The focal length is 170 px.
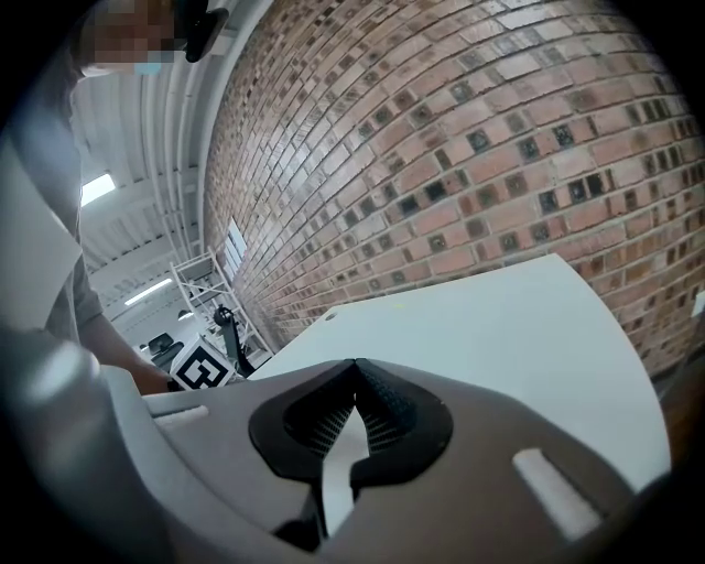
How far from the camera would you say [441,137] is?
0.285m

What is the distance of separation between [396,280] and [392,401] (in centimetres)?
47.9

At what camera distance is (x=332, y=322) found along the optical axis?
0.600 metres

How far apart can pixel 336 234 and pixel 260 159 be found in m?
0.581

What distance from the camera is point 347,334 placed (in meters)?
0.456

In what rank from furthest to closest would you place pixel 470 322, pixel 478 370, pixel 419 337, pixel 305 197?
pixel 305 197, pixel 419 337, pixel 470 322, pixel 478 370

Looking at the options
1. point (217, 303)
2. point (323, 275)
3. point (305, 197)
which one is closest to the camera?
point (305, 197)

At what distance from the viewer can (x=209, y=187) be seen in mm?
1245

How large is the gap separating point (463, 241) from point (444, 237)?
4.8 centimetres

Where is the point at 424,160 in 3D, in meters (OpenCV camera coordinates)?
(0.169, -0.286, 0.332)

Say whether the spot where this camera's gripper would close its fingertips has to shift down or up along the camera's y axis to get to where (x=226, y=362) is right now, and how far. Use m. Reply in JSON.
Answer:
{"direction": "down", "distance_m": 0.056}

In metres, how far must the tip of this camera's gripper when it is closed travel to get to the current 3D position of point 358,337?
0.320

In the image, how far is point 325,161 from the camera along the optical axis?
47.7cm

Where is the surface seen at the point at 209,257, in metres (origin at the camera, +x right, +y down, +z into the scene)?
(-2.210, -0.337, 2.066)

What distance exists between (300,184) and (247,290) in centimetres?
151.5

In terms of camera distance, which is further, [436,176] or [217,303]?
[217,303]

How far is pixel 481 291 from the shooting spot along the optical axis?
0.987 ft

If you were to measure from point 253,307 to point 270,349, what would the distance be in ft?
2.946

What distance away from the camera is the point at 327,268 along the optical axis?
27.48 inches

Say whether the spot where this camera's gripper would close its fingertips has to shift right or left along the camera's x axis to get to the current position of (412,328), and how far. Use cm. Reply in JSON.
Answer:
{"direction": "right", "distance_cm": 12.9}

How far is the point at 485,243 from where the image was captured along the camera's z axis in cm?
33.6

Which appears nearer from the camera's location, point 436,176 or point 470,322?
point 470,322

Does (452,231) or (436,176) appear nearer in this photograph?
(436,176)

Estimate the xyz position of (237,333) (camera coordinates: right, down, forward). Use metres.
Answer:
(-0.956, 0.442, 1.163)

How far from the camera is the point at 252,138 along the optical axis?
614 millimetres

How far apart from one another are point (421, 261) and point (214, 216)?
2.076 metres

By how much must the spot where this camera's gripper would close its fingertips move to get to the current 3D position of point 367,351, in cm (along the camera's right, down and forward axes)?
(3.5, 10.3, 23.2)
